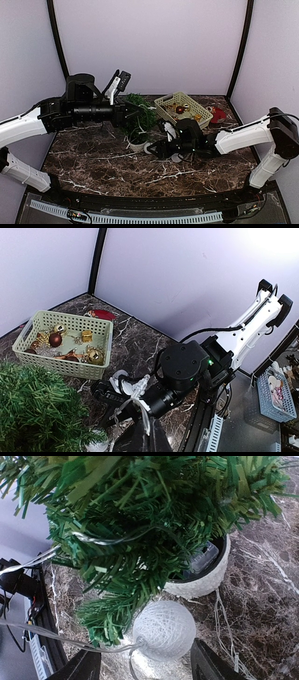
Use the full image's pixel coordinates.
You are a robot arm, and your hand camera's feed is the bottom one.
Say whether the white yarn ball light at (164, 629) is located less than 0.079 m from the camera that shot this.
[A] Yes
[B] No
[B]
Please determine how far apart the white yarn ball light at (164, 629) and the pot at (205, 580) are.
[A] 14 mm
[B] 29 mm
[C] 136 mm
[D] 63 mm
[D]
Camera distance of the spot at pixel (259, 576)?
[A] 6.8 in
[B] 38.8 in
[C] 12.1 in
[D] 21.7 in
[A]
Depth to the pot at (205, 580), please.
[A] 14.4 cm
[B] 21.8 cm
[A]
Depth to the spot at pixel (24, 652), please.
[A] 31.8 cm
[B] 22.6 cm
[A]
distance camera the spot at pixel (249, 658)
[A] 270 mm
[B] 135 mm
[B]
